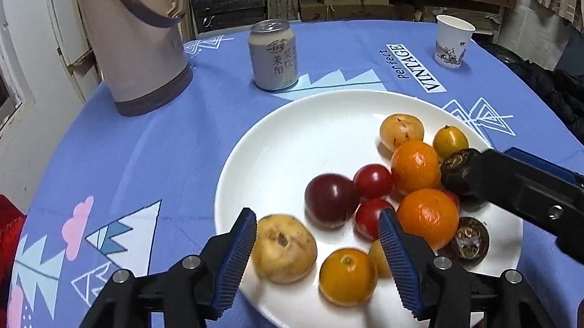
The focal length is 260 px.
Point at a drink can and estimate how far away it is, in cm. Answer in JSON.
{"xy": [272, 40], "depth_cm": 29.9}
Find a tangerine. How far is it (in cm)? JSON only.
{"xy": [426, 214], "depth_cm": 14.9}
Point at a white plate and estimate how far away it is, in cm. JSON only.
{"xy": [320, 133], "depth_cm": 26.6}
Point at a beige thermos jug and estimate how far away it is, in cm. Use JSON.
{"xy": [131, 10], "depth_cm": 22.6}
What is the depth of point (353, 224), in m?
0.20
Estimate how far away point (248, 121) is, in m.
0.30
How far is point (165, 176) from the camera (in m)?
0.24
